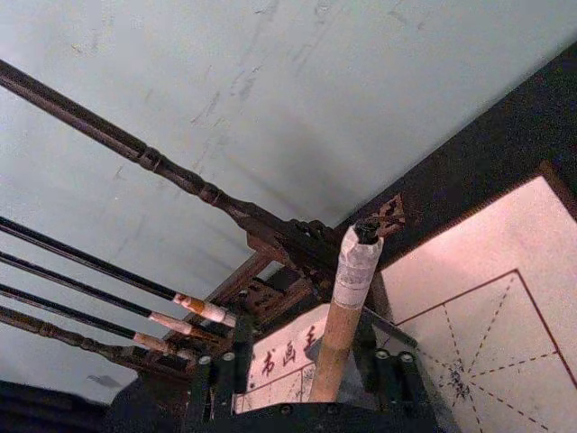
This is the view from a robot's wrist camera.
Query: Which has the lower depth value, the handle located at column 341, row 318 or the spot at pixel column 540, row 139?
Result: handle located at column 341, row 318
Query: Is the spot at pixel column 407, row 111 nearer than 18 cm to the camera or not? True or false?
Result: false
Query: Which of these two is further from the camera: the spot at pixel column 120, row 254, the spot at pixel column 536, row 414?
Result: spot at pixel column 120, row 254
Query: What is the distance between the camera and the spot at pixel column 207, row 70, in centimetres? No need to be exact.
Result: 28
Query: Depth reading at the spot at pixel column 301, row 101, in centimetres? No need to be exact.
Result: 30
